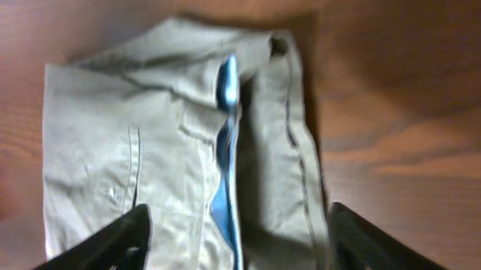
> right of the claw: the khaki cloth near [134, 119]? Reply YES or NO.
NO
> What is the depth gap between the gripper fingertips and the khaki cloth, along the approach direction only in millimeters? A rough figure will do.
136
